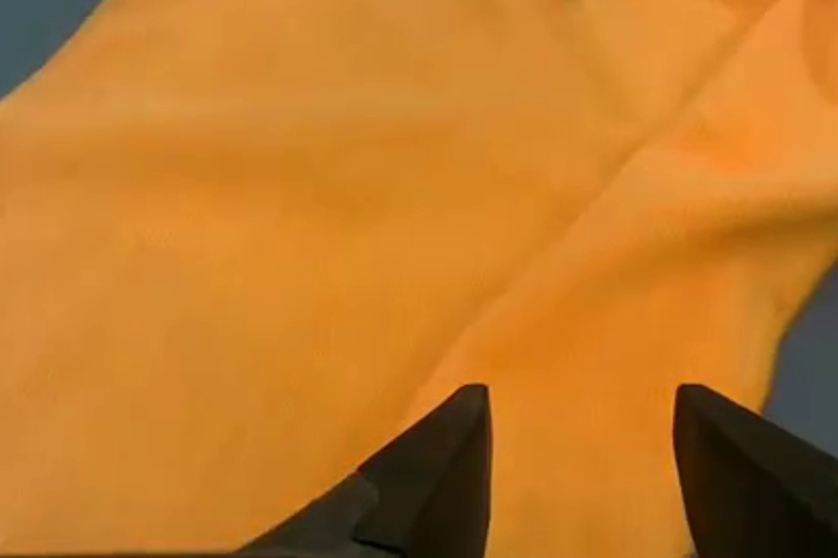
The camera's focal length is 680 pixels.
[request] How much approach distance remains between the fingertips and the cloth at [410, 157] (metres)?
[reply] about 0.118 metres
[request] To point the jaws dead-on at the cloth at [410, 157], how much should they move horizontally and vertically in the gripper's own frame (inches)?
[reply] left by 1.8 inches, then up by 1.0 inches
